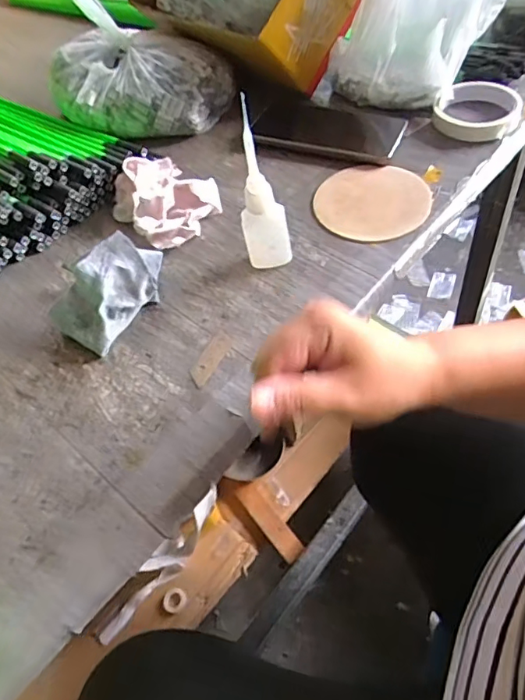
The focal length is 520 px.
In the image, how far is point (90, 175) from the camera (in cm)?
49.3

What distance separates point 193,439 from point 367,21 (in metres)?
0.469

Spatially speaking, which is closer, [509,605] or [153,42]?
[509,605]

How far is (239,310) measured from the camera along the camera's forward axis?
0.416 meters

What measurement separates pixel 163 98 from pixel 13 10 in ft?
1.686

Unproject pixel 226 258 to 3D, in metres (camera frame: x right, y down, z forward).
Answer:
(-0.031, -0.081, 0.453)

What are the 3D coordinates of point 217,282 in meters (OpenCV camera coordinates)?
(-0.038, -0.058, 0.439)

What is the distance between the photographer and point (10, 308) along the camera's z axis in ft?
1.504

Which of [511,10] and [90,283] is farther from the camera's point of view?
[511,10]

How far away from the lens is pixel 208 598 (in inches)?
36.23

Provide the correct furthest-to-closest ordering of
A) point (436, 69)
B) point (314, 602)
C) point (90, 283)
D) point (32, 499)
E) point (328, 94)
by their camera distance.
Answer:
point (314, 602), point (328, 94), point (436, 69), point (90, 283), point (32, 499)

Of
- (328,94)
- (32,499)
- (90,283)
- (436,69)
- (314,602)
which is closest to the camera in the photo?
(32,499)

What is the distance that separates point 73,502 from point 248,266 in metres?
0.220

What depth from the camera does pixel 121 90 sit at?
1.775 feet

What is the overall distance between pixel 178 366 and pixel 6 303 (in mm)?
178

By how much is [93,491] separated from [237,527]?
660 millimetres

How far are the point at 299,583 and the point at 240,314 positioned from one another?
1.996 feet

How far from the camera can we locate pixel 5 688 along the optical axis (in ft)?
0.972

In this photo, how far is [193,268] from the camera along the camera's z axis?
45.0 centimetres

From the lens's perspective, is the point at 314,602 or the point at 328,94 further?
the point at 314,602

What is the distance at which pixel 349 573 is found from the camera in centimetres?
101.8

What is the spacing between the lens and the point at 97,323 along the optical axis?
1.320 feet

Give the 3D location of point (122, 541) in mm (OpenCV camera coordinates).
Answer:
(-84, 114, 333)
